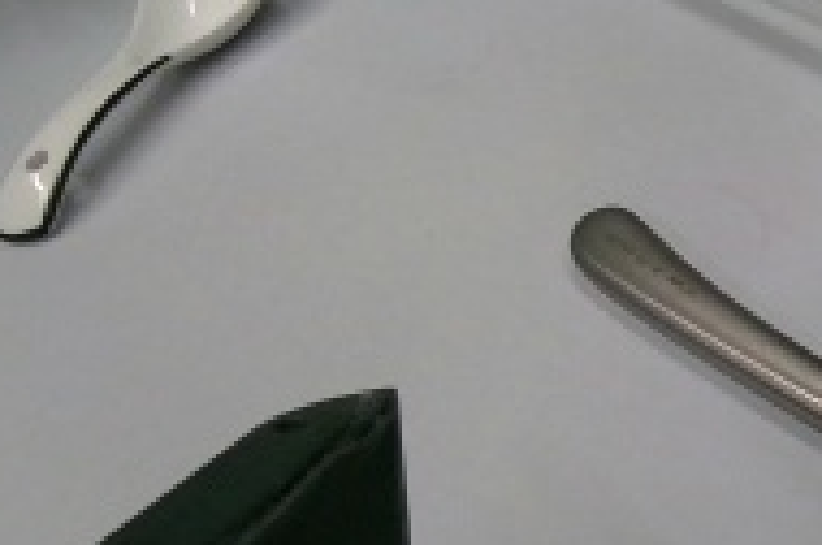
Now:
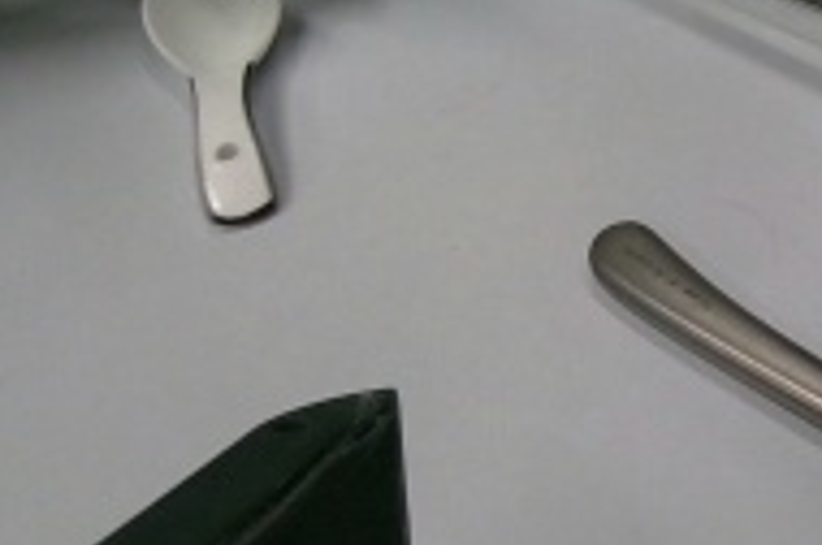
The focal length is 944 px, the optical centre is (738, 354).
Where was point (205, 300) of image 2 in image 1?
[174, 289]
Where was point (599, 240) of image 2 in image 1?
[580, 225]
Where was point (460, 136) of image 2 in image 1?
[440, 117]
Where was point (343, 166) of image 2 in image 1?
[319, 148]
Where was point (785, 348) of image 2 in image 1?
[774, 339]
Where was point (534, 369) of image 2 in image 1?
[512, 362]
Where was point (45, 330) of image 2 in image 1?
[8, 321]
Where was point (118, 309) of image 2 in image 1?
[84, 298]
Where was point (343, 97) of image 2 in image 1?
[320, 76]
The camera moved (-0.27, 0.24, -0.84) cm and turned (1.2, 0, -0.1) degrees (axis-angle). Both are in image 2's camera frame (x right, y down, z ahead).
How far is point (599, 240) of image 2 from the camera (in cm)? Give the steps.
Match in image 1: (580, 225)
Lens distortion: small
With the camera's turn undone = (580, 225) rotated by (-1.2, 0, 0.1) degrees = (581, 245)
Disparity in x = 581 - 599 = -18 px
Pixels from centre = 581 - 738 = -157 px
Depth = (focal length * move right - pixels from centre * move ahead) / disparity = (944 * (-0.27) - (-157) * (-0.84)) / (-18) = (-254.88 - 131.88) / (-18) = -386.76 / (-18) = 21.5 cm
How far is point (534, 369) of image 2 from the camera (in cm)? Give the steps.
Match in image 1: (512, 362)
Lens distortion: small
With the camera's turn undone = (512, 362) rotated by (-1.2, 0, 0.1) degrees = (512, 381)
Disparity in x = 512 - 534 = -22 px
Pixels from centre = 512 - 738 = -226 px
Depth = (focal length * move right - pixels from centre * move ahead) / disparity = (944 * (-0.27) - (-226) * (-0.84)) / (-22) = (-254.88 - 189.84) / (-22) = -444.72 / (-22) = 20.2 cm
